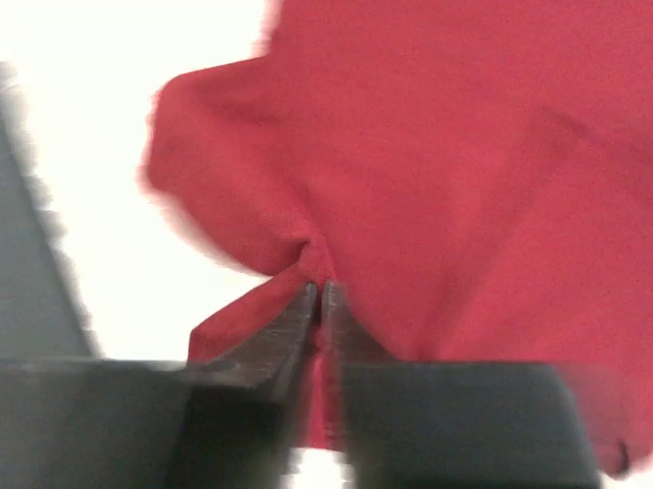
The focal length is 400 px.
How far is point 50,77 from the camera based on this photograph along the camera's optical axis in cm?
20.0

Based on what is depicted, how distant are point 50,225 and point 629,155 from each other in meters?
0.35

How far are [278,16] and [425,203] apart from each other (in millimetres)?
130

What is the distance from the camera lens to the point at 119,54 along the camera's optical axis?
202 millimetres

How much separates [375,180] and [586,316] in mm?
184

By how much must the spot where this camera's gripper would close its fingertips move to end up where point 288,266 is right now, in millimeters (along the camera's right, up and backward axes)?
(-20, 5, -72)

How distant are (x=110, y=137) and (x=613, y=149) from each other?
0.994ft

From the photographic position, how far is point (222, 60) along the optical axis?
21.0cm

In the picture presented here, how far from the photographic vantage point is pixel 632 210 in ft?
0.89

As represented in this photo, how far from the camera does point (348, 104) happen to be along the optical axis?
22.1 cm

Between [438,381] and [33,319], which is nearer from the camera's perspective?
[438,381]

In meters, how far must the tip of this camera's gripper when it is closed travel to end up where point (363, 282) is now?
0.10

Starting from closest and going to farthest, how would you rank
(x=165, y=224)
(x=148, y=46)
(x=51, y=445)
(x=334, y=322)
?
(x=51, y=445) < (x=334, y=322) < (x=148, y=46) < (x=165, y=224)

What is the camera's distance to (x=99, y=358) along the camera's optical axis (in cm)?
24.4

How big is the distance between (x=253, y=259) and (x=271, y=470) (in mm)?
167

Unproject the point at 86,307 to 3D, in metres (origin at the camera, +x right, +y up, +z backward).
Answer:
(-0.146, -0.038, -0.235)

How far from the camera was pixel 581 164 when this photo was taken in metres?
0.26

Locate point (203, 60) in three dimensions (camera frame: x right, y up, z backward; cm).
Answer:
(-6.8, 9.5, -20.8)

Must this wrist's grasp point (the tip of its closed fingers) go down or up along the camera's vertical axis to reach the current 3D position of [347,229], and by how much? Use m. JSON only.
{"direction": "up", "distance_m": 0.026}

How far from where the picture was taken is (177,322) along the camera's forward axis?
0.25 m

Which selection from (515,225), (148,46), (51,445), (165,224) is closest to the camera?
(51,445)

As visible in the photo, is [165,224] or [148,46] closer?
[148,46]

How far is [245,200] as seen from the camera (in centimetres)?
20.8

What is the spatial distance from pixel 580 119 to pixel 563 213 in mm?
60

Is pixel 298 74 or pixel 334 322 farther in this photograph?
pixel 298 74

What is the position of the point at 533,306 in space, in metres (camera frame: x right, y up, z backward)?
(0.135, -0.043, -0.271)

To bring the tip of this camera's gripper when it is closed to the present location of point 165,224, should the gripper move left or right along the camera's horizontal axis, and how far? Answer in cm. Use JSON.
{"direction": "left", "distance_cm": 9.1}
